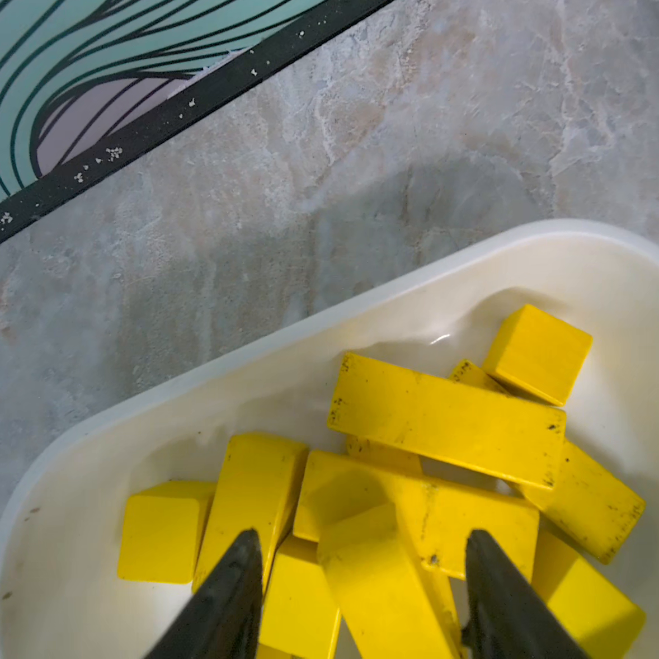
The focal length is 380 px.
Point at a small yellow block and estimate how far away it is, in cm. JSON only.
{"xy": [165, 513], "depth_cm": 15.0}
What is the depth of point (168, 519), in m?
0.150
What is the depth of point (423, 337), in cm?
17.5
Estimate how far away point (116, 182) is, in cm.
21.2
